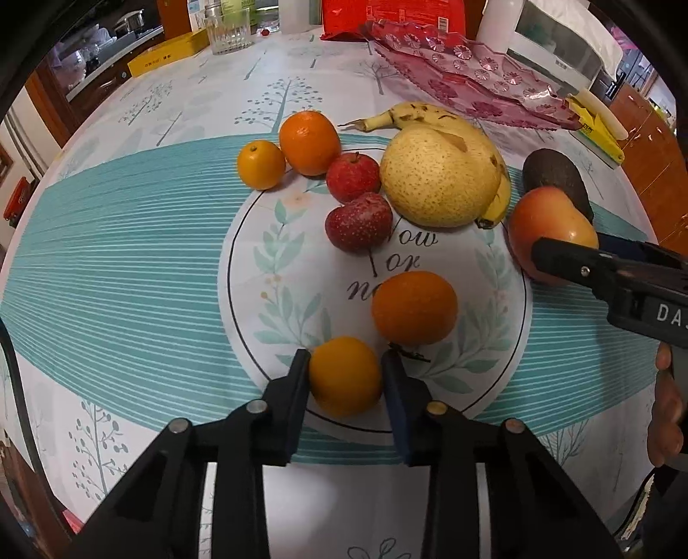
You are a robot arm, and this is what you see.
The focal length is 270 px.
Where along the depth axis is pixel 330,220, counting from the camera?
[A] 5 in
[B] 3 in
A
distance from camera to pixel 389,104?
[A] 9 in
[B] 4 in
A
how far apart pixel 196,382 and pixel 258,195
[A] 13 in
[B] 21 in
[C] 8 in
[D] 5 in
D
What's the 3D distance pixel 430,350 to pixel 389,104?
[A] 13 in
[B] 6 in
[C] 5 in
[D] 9 in
D
how far away is pixel 330,220 from pixel 410,84
[A] 6 in
[B] 10 in
B
Distance to pixel 410,84 exceeds distance to pixel 258,195 by how much?
[A] 3 in
[B] 6 in
[C] 2 in
A
